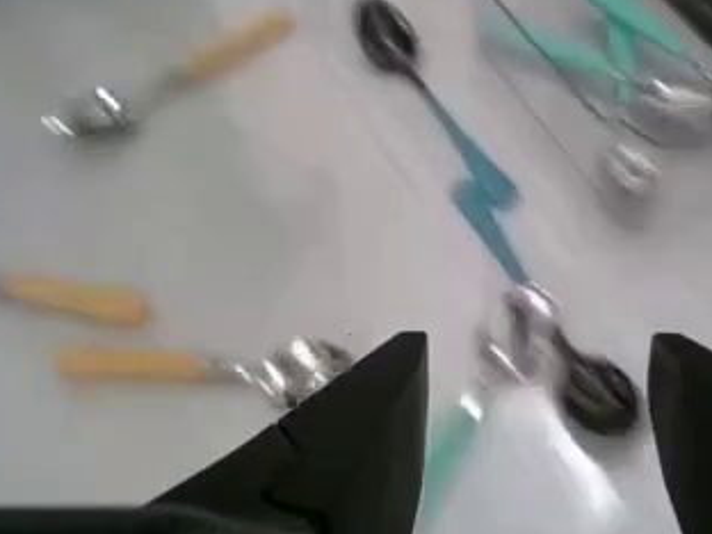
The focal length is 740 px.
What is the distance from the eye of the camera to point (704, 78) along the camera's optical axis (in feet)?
1.644

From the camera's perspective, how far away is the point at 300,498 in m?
0.063

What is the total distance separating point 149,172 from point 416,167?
7.55 inches

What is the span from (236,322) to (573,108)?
275 mm

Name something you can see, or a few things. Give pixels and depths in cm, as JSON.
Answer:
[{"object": "spoons", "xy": [530, 338], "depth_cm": 42.5}]

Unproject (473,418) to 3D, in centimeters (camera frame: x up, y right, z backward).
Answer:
(-8.7, 6.8, -42.2)

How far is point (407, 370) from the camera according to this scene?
0.299 feet

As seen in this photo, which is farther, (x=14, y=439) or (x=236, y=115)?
(x=236, y=115)

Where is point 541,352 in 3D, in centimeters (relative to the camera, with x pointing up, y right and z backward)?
(-5.0, 10.9, -42.4)

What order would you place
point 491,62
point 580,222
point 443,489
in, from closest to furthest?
point 443,489 < point 580,222 < point 491,62

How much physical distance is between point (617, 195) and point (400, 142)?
0.512ft

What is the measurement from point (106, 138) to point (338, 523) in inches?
21.87

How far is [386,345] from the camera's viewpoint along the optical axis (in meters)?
0.099

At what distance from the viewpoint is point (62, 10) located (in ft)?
2.144

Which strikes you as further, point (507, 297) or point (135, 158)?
point (135, 158)

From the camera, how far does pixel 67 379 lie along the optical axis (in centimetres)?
48.6

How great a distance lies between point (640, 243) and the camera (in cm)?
45.3

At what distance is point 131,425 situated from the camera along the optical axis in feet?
1.521
